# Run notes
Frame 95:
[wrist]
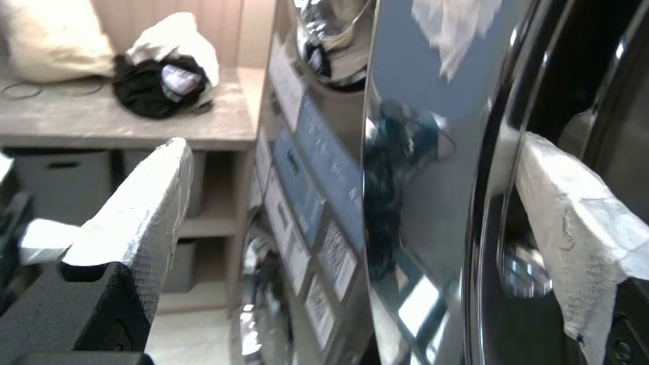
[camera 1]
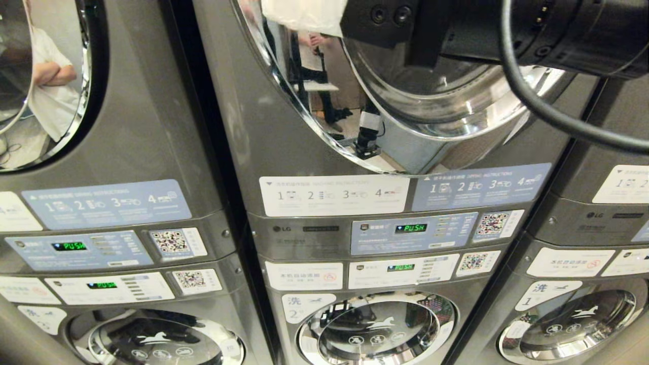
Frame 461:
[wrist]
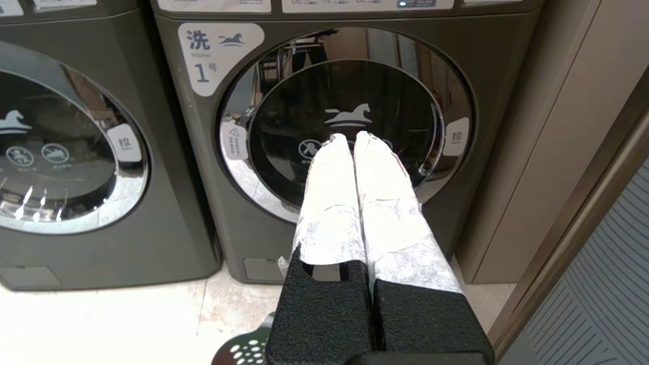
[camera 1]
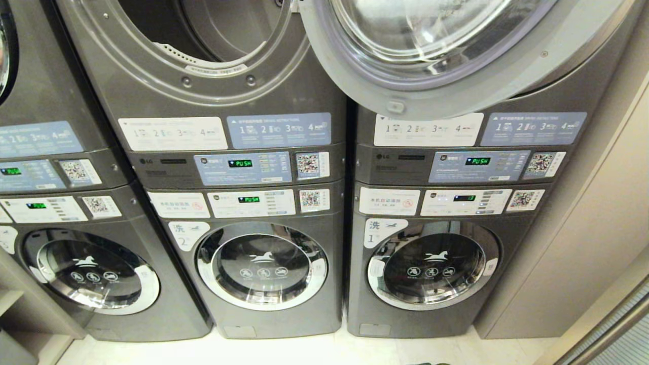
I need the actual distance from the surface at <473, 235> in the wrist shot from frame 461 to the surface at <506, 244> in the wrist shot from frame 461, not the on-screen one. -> ~0.09 metres
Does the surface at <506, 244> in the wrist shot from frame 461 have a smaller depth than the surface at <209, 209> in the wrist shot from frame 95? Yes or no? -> yes
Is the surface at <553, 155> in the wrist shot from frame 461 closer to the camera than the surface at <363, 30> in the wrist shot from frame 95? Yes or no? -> no
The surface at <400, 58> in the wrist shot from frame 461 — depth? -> ~0.77 metres
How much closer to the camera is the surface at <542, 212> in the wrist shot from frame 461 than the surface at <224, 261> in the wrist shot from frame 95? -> 0.81 metres
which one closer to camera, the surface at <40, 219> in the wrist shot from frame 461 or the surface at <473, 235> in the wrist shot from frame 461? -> the surface at <40, 219> in the wrist shot from frame 461
